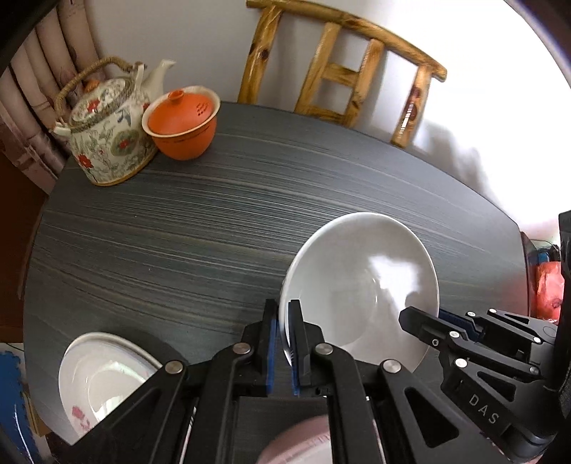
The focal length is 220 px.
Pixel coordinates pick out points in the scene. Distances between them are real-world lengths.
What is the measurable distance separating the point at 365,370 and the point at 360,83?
1.475 ft

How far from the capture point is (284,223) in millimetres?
240

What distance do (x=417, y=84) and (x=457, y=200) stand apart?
9.54 inches

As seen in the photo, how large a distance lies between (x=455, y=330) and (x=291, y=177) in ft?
0.766

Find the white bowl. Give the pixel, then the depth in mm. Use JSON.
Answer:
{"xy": [360, 286], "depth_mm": 155}

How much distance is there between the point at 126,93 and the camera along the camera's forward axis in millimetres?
149

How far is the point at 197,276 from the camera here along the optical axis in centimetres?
20.8

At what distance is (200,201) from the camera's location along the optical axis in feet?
0.756

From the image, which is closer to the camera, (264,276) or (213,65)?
(264,276)

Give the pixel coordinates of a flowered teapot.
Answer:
(107,132)

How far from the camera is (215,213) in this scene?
0.229 m

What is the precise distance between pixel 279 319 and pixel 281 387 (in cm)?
14.3

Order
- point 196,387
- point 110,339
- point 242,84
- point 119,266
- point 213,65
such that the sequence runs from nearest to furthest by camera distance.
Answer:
point 196,387
point 110,339
point 119,266
point 242,84
point 213,65

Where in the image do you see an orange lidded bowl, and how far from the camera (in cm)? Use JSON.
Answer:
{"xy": [182, 125], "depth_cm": 17.8}

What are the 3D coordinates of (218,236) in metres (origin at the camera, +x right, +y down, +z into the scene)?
(-0.066, -0.009, 0.223)

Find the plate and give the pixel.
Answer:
(104, 375)

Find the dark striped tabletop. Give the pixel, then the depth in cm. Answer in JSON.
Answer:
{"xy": [214, 221], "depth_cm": 22.7}

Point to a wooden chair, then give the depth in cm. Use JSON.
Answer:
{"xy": [343, 79], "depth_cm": 31.8}

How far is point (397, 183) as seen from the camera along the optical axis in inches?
11.54

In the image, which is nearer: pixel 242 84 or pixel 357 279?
pixel 357 279

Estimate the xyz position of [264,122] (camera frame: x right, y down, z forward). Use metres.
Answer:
(-0.025, -0.178, 0.280)

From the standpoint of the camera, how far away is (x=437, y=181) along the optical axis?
1.052ft

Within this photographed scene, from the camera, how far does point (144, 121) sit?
17.2 centimetres
